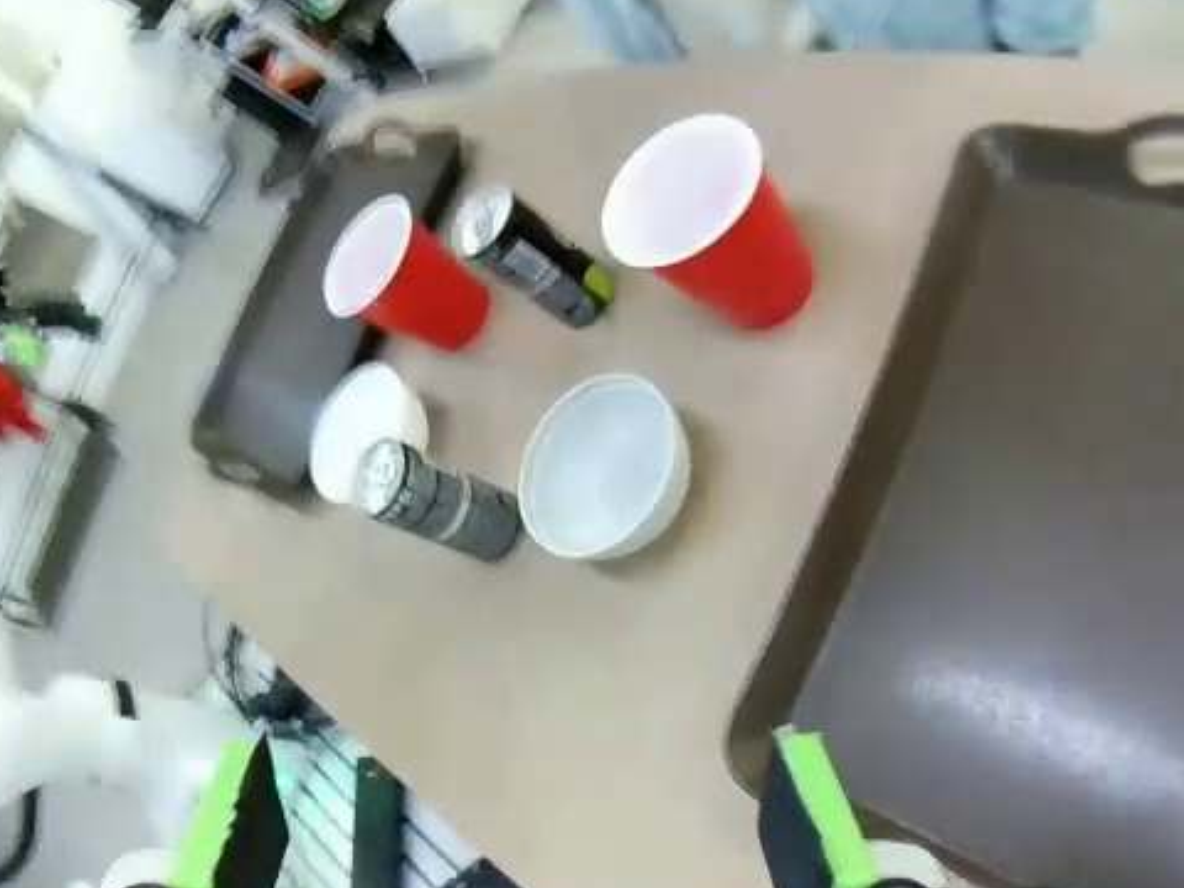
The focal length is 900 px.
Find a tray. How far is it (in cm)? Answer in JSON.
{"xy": [1029, 642], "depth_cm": 35.8}
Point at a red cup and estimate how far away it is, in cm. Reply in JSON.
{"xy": [696, 213], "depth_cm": 45.0}
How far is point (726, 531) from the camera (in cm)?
50.1
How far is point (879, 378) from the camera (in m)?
0.43
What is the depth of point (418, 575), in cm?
67.5
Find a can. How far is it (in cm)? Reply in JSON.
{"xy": [499, 230], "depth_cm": 54.7}
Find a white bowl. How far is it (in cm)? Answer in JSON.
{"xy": [603, 482], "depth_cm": 57.7}
